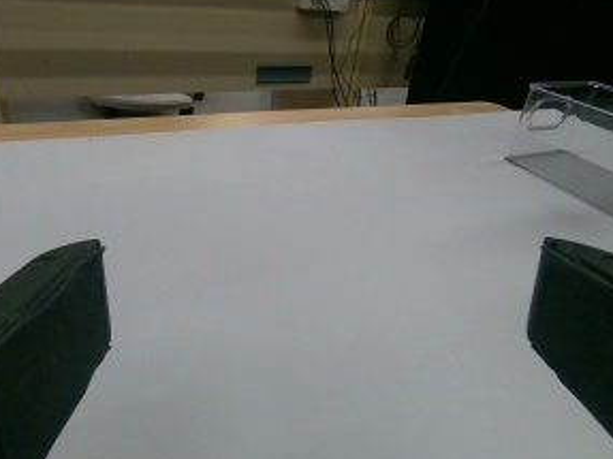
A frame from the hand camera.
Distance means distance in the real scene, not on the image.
1. How far from the point at 526,208 is the point at 13,455?
392 millimeters
2. I need to know if the point at 203,118 is closer than 360 millimeters to the camera.
no
3. Between the point at 159,28 and the point at 203,118, how far is it?
972 millimeters
4. Need to know how much deeper the point at 359,7 is than the point at 526,208.
1194 millimeters
